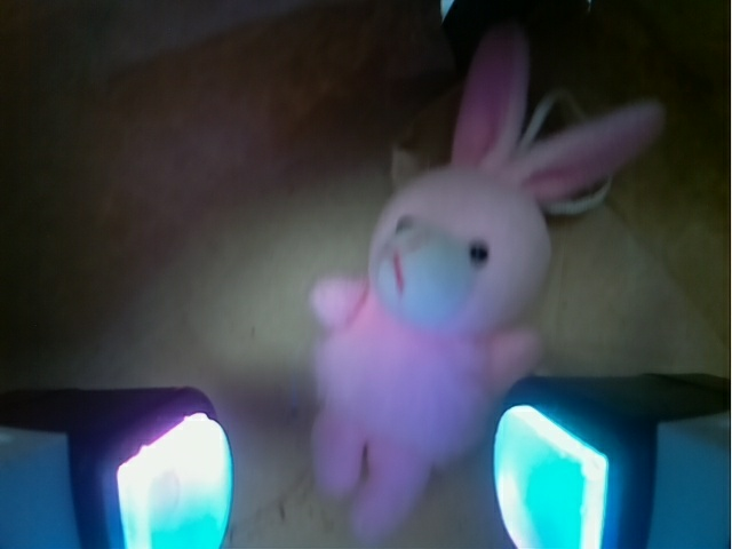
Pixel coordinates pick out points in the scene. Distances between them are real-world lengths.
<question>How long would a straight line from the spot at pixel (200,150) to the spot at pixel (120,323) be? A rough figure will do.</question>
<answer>~6cm</answer>
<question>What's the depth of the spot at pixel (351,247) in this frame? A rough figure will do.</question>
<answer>~10cm</answer>
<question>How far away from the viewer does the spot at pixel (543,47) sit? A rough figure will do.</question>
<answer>~10cm</answer>
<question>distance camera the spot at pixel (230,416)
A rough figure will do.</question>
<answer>~10cm</answer>
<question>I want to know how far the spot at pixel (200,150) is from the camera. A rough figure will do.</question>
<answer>~11cm</answer>
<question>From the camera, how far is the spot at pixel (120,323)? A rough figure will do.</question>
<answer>~11cm</answer>
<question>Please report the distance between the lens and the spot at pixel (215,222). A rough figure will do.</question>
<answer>~11cm</answer>
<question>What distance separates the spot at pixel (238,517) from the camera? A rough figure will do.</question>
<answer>~10cm</answer>
